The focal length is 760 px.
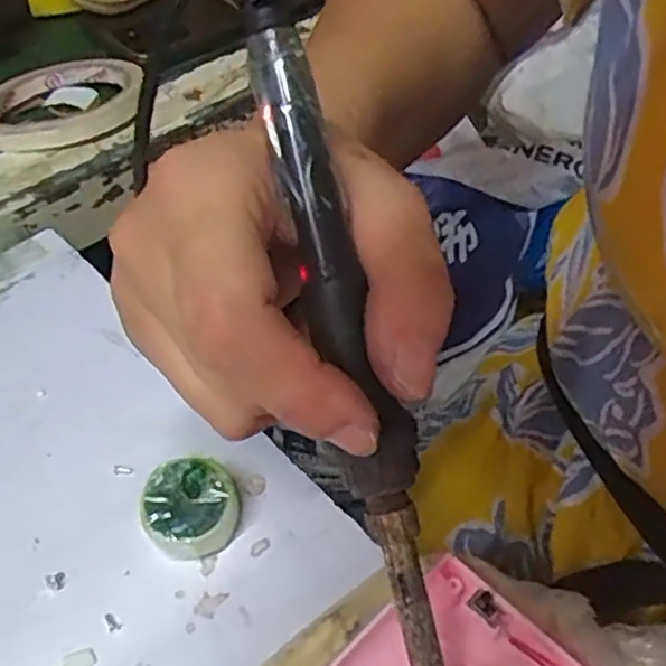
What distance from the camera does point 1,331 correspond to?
33.4 centimetres

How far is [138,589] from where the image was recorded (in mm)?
257

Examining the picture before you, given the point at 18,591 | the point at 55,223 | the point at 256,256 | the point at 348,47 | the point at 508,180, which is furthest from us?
the point at 508,180

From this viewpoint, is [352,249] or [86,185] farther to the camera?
[86,185]

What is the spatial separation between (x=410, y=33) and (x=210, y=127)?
0.507 feet

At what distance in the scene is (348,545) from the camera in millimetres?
269

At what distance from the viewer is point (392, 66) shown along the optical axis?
29.5cm

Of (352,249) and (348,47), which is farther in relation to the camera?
(348,47)

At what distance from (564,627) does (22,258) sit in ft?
0.939

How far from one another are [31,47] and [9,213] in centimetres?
19.3

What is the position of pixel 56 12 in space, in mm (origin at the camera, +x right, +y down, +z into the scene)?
(-194, -224, 531)

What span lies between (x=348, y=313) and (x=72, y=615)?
15.2cm

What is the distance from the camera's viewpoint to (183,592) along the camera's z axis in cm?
25.6

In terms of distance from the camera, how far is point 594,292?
333 millimetres

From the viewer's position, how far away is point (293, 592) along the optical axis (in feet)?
0.845

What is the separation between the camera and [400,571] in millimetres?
187

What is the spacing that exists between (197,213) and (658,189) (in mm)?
119

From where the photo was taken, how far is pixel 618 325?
0.308 metres

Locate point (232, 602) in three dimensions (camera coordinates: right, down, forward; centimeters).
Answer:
(-3.4, 9.2, 25.5)

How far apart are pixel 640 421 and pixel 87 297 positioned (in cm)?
24.0

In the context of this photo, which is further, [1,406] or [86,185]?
[86,185]

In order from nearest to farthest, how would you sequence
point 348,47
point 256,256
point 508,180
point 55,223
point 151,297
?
point 256,256
point 151,297
point 348,47
point 55,223
point 508,180

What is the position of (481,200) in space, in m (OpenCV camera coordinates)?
(0.131, -0.116, 0.671)
